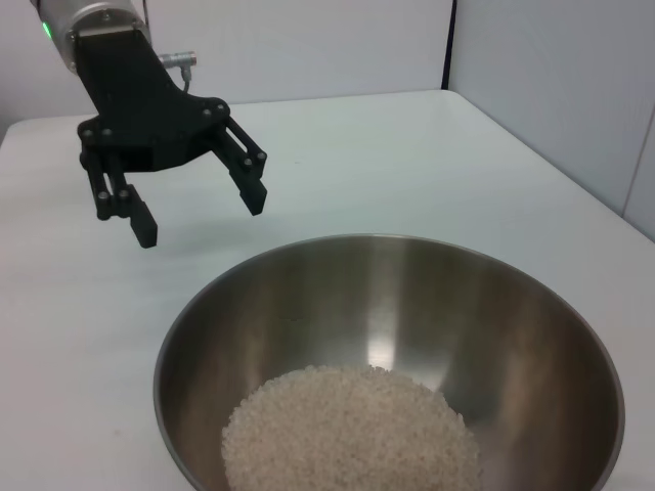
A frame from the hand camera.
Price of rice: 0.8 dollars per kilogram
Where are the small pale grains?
The grains are in the metal bowl.

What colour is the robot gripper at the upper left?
The gripper is black.

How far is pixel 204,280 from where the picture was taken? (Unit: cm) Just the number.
50.2

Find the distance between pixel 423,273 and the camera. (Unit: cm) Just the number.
40.2

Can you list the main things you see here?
A metal bowl, rice-like grains, a robot gripper, a white table and pale walls.

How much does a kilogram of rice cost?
0.8 dollars

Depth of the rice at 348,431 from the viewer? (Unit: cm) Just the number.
37.6

